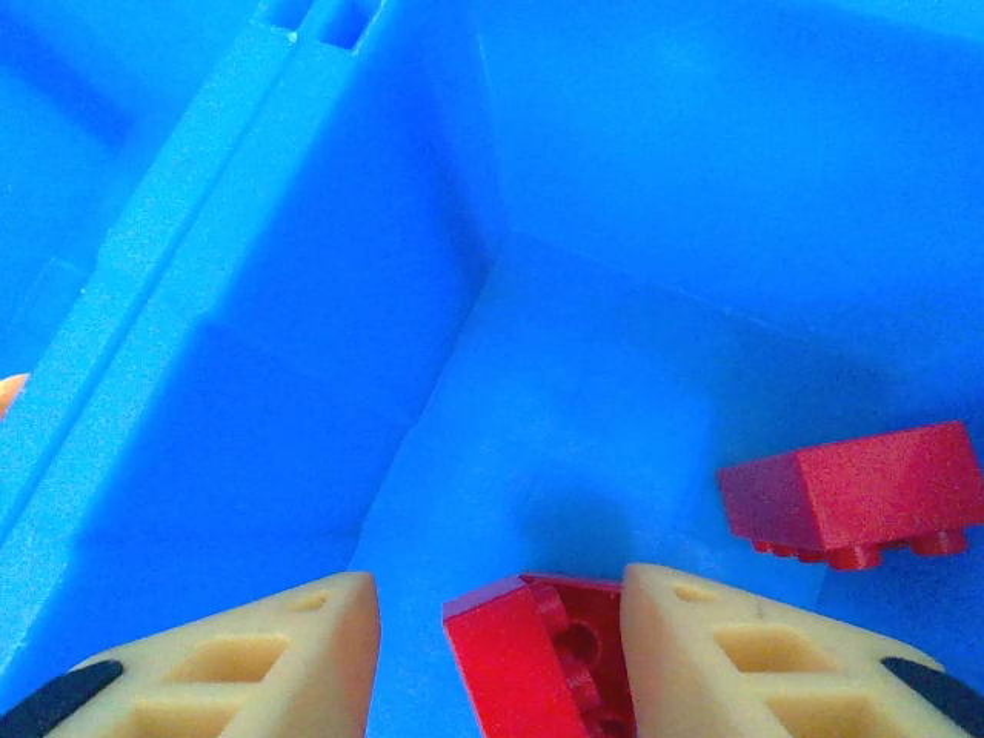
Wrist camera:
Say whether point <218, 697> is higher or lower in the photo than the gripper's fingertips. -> Point <218, 697> is lower in the photo.
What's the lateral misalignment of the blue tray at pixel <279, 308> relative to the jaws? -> From here, 4 centimeters to the left.
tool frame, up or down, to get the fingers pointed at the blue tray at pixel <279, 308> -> Move up.
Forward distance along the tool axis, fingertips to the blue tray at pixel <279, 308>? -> Roughly 3 centimeters.
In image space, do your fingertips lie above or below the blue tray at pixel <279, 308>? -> In the camera image, the fingertips are below the blue tray at pixel <279, 308>.
